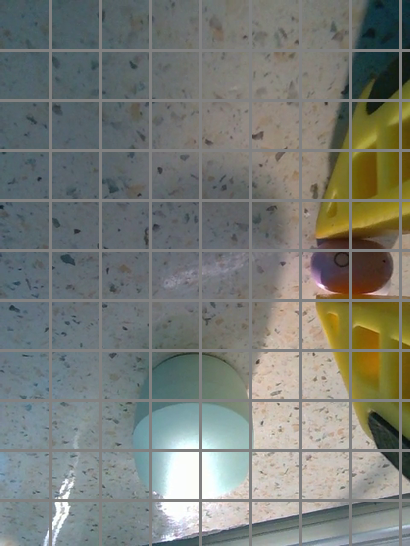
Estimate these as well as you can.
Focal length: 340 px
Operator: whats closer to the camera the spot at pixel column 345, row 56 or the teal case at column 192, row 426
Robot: The spot at pixel column 345, row 56
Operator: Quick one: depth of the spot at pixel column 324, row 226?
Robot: 8.3 cm
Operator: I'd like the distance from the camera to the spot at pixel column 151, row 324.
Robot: 11.3 cm
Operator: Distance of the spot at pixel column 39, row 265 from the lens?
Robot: 10.0 cm
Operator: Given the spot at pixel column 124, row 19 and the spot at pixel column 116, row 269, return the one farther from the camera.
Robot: The spot at pixel column 116, row 269
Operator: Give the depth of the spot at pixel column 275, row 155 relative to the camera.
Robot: 8.5 cm
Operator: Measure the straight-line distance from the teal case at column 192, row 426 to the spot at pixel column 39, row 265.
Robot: 6.7 cm
